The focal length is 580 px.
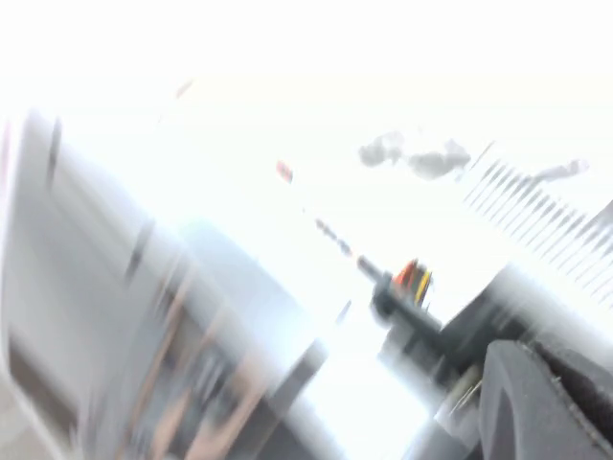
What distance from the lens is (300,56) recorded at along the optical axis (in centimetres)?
58.4

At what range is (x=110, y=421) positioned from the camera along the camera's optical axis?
14.19 inches

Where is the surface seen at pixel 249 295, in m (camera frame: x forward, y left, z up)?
(0.420, 0.039, -0.042)

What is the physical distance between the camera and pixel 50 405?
0.361 metres

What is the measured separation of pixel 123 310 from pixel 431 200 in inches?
11.94

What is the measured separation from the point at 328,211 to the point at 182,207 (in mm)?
128

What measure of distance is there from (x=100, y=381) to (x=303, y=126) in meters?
0.292

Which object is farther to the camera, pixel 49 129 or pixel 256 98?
pixel 256 98

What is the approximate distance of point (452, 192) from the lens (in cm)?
56.3

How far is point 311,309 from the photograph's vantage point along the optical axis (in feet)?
1.422

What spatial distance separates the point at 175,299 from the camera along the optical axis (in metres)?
0.402

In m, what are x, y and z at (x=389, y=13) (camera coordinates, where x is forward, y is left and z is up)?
(0.664, -0.099, 0.255)

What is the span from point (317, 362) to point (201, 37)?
0.909 ft

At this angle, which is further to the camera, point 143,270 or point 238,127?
point 238,127

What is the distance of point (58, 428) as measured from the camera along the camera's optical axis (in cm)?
35.6

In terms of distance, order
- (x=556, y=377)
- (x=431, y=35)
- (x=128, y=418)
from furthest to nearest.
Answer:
(x=431, y=35) → (x=128, y=418) → (x=556, y=377)

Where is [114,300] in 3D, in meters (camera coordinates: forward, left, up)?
(0.386, 0.125, -0.042)

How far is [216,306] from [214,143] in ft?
0.510

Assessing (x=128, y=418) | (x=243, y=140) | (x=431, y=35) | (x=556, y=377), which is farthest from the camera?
(x=431, y=35)

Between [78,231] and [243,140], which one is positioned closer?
[78,231]

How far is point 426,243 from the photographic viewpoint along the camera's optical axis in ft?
1.705

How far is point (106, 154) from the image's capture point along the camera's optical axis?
1.472ft

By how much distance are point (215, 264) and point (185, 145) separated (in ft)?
0.383
